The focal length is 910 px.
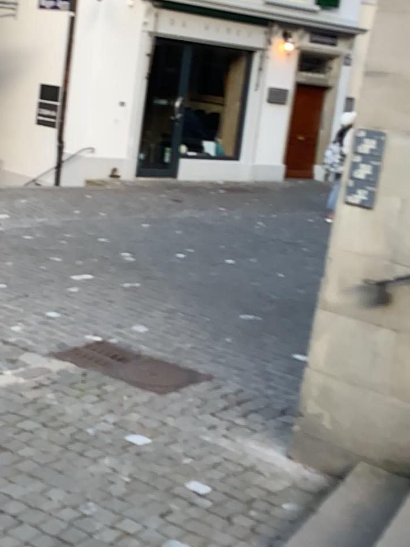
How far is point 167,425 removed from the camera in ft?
15.8

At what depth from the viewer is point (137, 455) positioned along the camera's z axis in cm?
438

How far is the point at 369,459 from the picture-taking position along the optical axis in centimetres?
434

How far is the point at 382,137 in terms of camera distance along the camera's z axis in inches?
164

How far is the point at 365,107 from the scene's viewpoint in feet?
13.8

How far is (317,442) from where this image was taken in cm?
447

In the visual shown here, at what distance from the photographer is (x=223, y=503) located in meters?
3.99

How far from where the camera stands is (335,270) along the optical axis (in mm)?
4331

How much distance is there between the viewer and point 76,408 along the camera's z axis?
4.91 m
